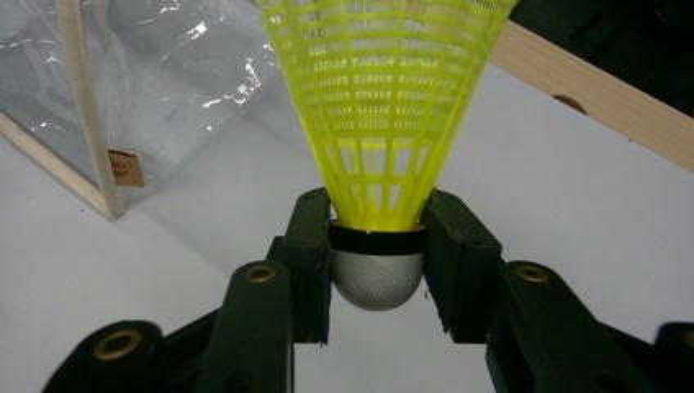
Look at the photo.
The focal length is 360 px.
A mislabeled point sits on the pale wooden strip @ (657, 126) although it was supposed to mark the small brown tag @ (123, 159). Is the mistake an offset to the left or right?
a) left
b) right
b
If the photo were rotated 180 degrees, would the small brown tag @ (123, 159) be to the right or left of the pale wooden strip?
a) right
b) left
a
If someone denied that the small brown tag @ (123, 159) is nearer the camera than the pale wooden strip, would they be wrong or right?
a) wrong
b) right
a
